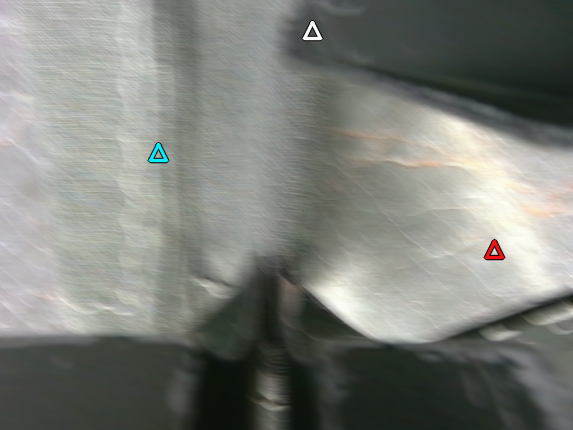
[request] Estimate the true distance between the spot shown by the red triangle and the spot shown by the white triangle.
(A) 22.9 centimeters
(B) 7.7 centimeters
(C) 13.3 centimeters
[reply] (C)
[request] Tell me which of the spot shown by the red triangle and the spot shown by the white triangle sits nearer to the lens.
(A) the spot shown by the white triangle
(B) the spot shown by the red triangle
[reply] (A)
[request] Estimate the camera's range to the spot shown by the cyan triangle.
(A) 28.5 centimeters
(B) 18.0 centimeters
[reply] (B)
